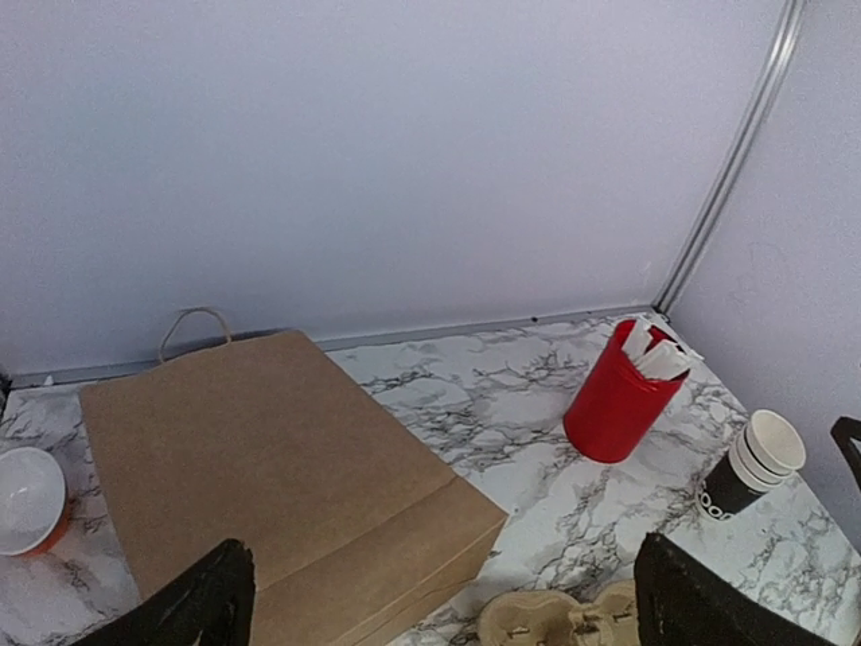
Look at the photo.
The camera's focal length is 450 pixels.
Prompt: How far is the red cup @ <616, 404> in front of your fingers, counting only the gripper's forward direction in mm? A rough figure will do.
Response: 344

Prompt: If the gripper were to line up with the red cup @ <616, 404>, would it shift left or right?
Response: right

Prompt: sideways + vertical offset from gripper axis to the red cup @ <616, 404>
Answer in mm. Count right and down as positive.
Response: [200, 189]

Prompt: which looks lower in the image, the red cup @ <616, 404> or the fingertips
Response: the fingertips

